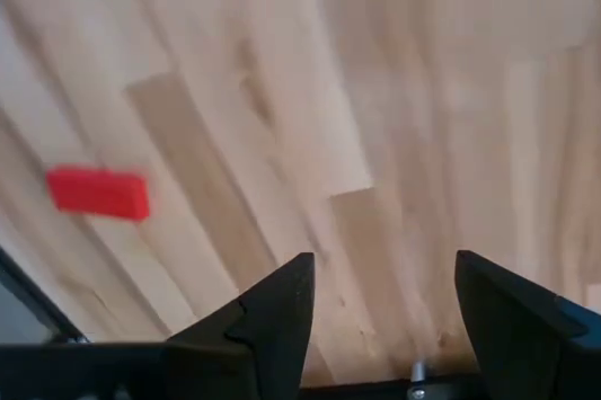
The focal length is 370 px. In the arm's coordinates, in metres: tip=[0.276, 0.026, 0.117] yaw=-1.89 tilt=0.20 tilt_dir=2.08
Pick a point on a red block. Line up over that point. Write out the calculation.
Red block: at (90, 190)
Going straight down, the gripper lands at: (402, 131)
Gap right in the image ~ -0.209 m
Gap up in the image ~ -0.044 m
Image right, in the arm's axes = (cos(yaw), sin(yaw)) = (cos(-1.89), sin(-1.89)) = (-0.314, -0.949)
Image up, in the arm's axes = (-sin(yaw), cos(yaw)) = (0.949, -0.314)
Move = gap right * image right + gap up * image up = -0.209 * (-0.314, -0.949) + (-0.044) * (0.949, -0.314) = (0.024, 0.212) m
Target = tip + move = (0.276, 0.026) + (0.024, 0.212) = (0.300, 0.238) m
Length of the move = sqrt(0.024**2 + 0.212**2) = 0.213 m
Lined up before moving (within 0.02 m)? 0.213 >= 0.02, so no
